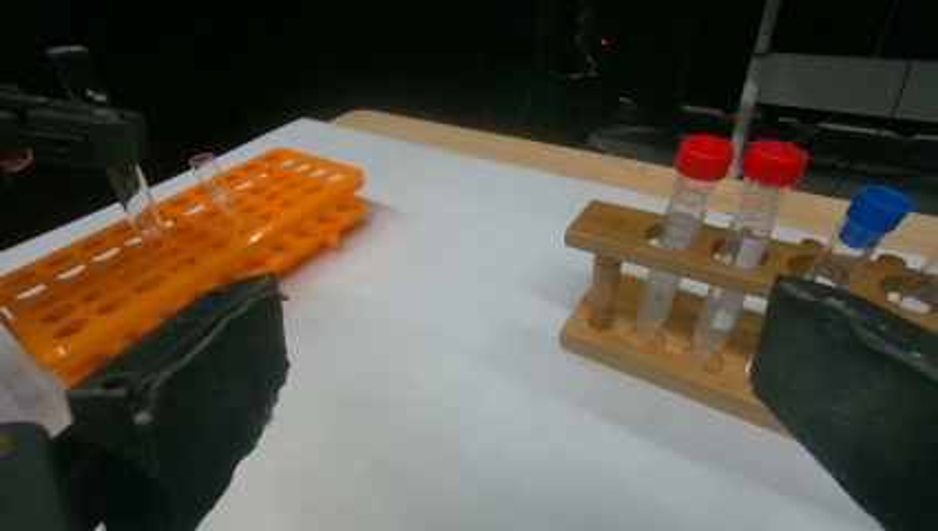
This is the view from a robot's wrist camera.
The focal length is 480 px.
Question: To drag the orange rack at (91, 295) toward the centre of the photo, which way should it be pulled, right or left?
Answer: right

Question: Which side of the frame should the arm head for if it wants to touch the red cap at (704, 153): right or left?
Answer: right

